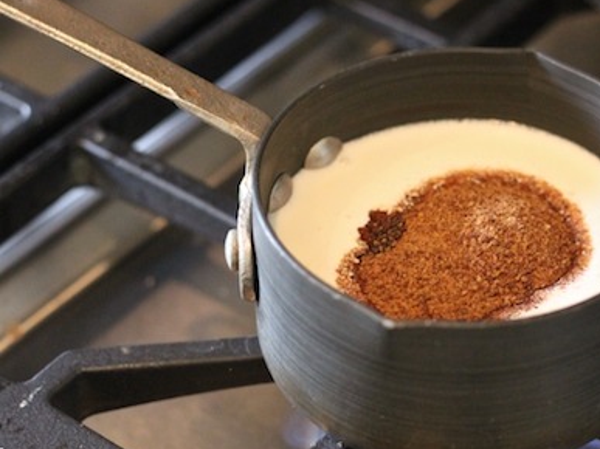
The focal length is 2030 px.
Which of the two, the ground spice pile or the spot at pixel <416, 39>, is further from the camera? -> spot at pixel <416, 39>
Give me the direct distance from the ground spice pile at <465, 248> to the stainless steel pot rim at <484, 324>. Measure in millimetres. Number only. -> 68
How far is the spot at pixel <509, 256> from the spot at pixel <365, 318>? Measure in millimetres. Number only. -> 72
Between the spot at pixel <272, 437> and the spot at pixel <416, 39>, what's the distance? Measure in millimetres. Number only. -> 175
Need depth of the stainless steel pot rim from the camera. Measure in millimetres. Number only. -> 506
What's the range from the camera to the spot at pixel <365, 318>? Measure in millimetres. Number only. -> 510
